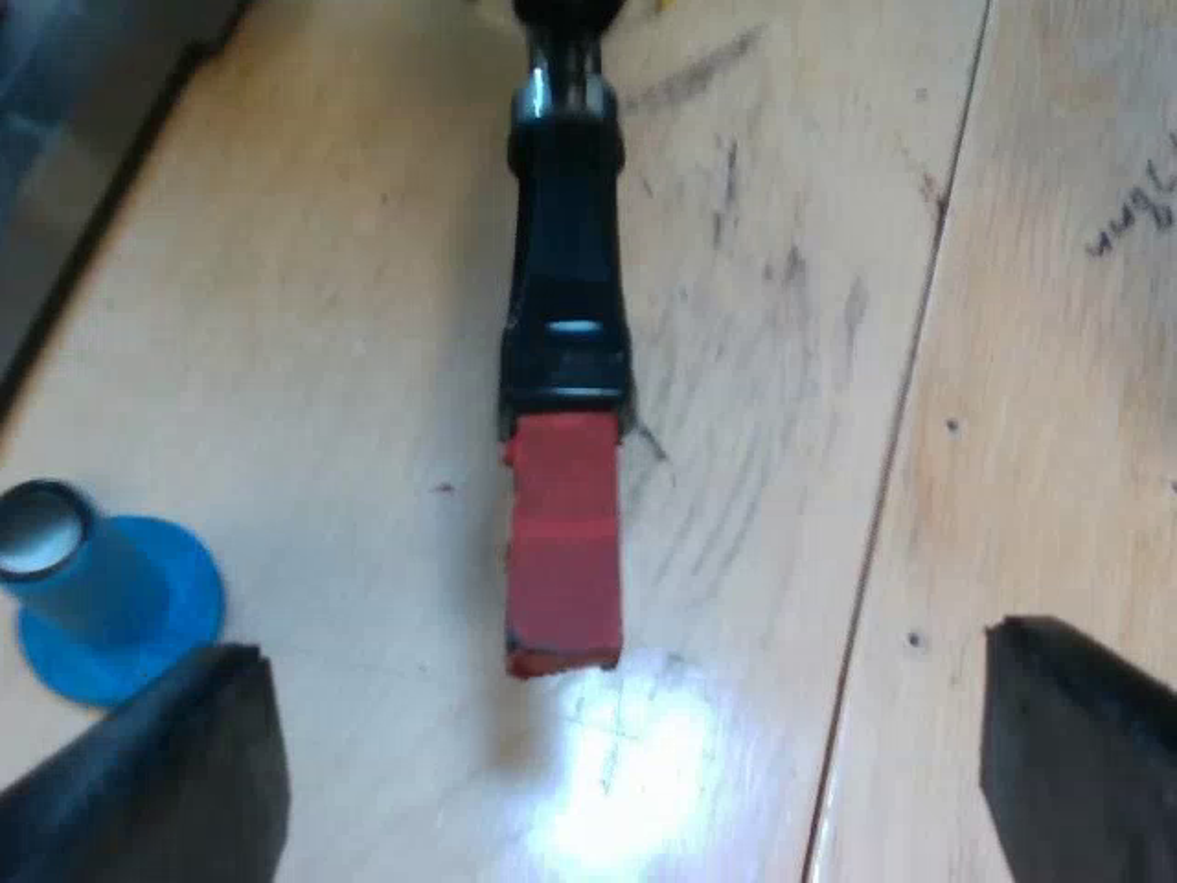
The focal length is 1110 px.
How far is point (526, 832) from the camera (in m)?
0.28
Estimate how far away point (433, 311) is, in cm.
34.4
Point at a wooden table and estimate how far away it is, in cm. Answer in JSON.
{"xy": [313, 276], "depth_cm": 34.6}
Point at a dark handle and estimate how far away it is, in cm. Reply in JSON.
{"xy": [561, 258], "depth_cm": 21.9}
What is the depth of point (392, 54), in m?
0.38
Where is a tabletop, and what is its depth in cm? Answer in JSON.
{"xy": [1030, 460], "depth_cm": 33.6}
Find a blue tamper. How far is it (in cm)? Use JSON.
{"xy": [111, 589], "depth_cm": 25.4}
